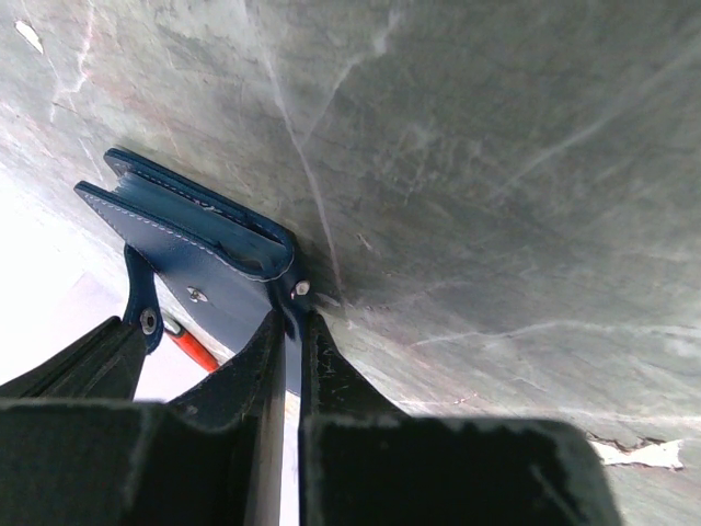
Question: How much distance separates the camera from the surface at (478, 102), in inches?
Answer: around 2.3 in

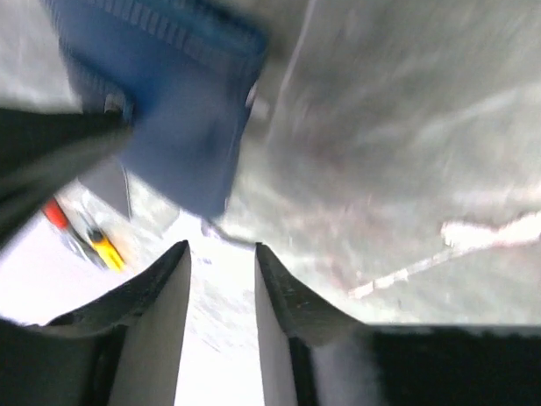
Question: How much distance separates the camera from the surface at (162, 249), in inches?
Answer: around 13.2 in

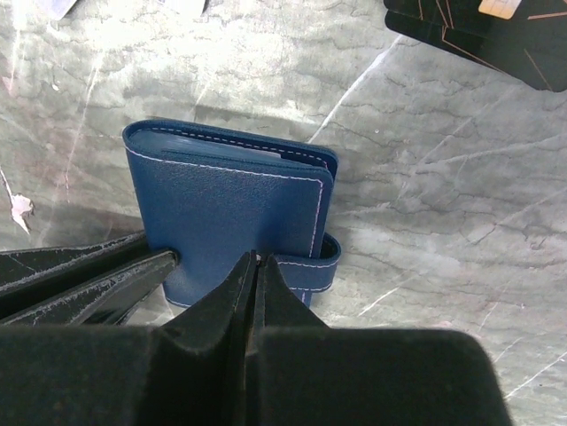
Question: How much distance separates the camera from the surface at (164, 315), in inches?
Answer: around 9.6 in

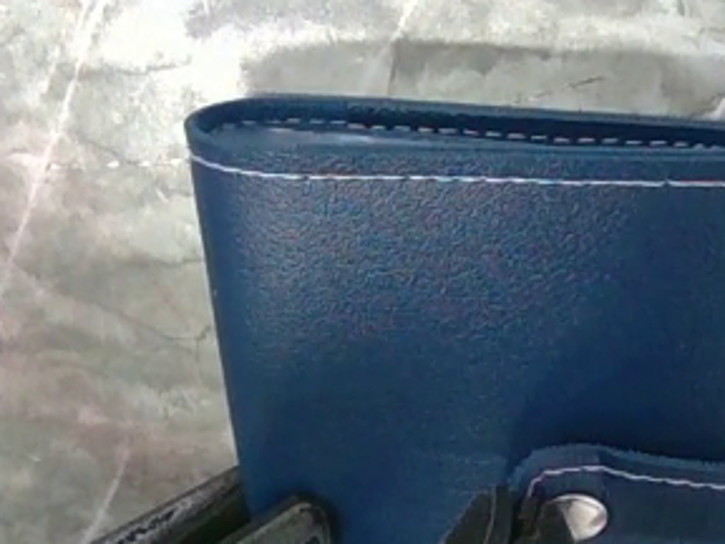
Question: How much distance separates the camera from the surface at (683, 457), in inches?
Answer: around 5.7 in

